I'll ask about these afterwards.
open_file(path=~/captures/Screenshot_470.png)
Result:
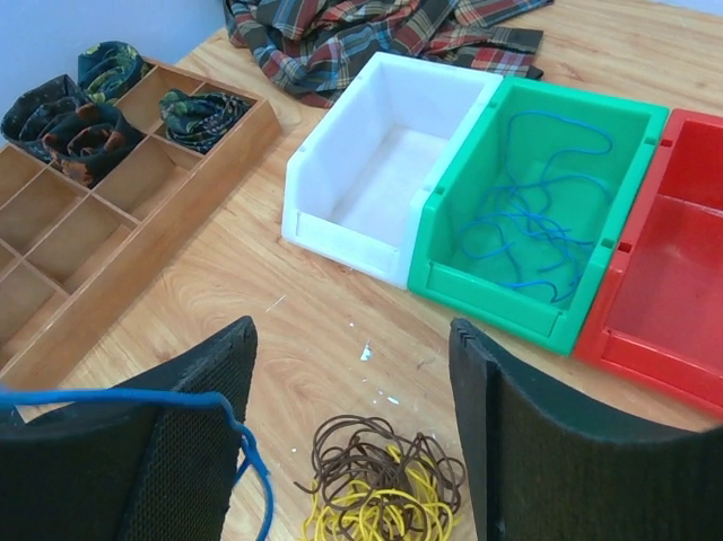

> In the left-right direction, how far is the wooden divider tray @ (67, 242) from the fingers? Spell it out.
two hundred eighty-six millimetres left
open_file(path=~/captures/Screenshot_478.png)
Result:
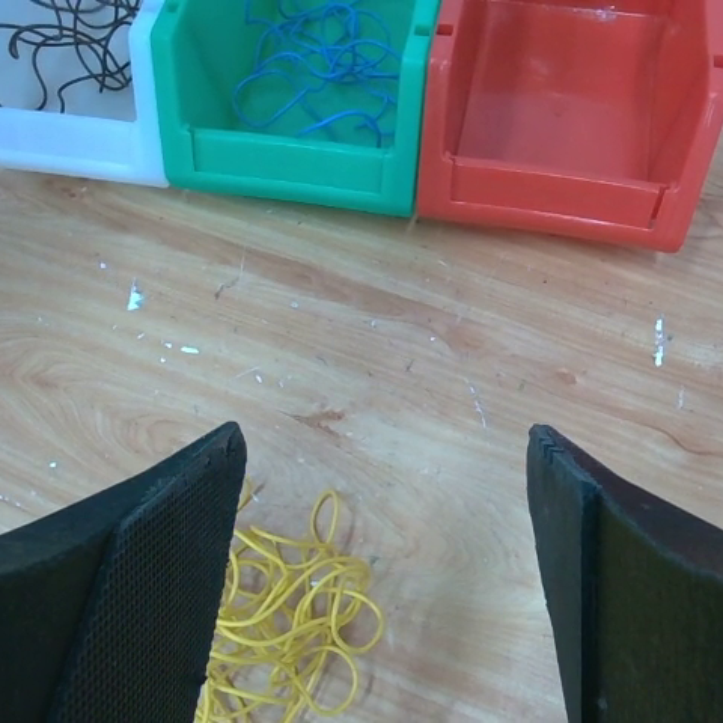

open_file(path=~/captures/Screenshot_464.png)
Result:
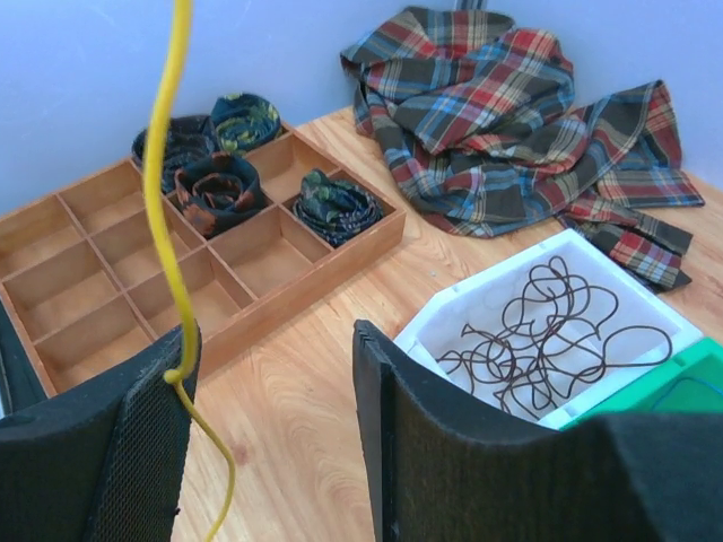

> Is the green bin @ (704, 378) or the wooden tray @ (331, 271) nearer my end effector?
the wooden tray
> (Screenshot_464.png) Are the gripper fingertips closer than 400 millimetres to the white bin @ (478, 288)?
yes
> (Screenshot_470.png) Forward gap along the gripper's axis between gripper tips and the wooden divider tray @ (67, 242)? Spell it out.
two hundred thirty-three millimetres
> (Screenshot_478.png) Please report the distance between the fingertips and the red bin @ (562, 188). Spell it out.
one hundred seventy-eight millimetres
